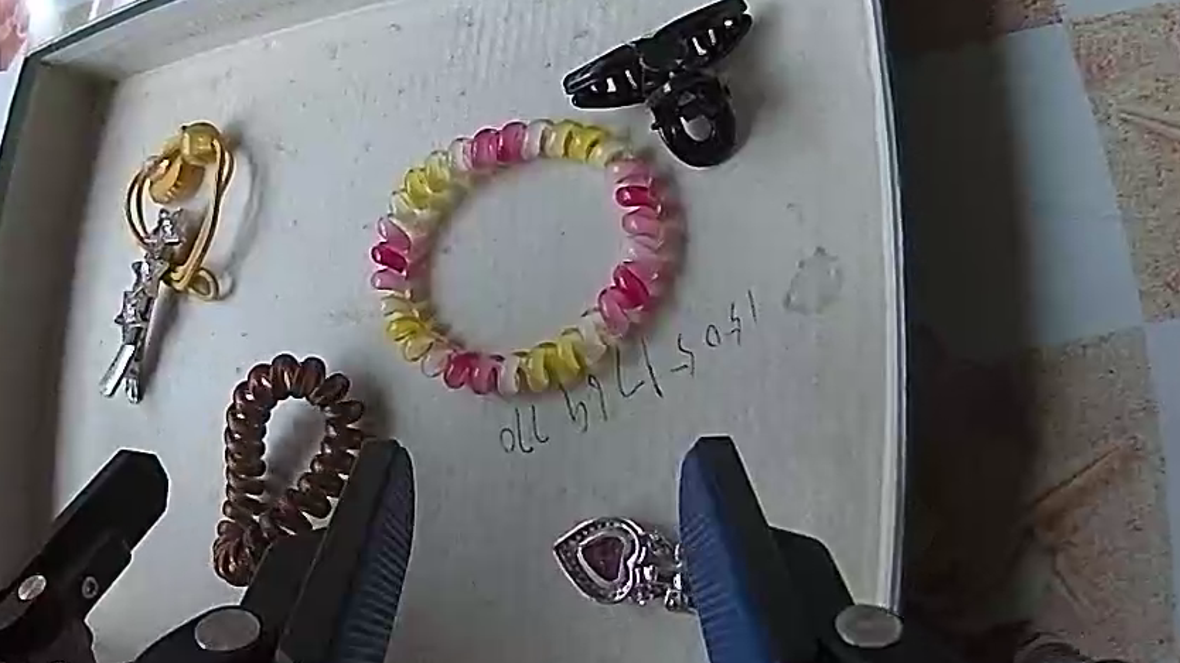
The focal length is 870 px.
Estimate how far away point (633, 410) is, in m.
0.180
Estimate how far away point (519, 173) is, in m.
0.206
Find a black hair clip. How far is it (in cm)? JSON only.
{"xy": [662, 69], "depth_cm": 18.1}
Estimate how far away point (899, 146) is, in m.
0.140
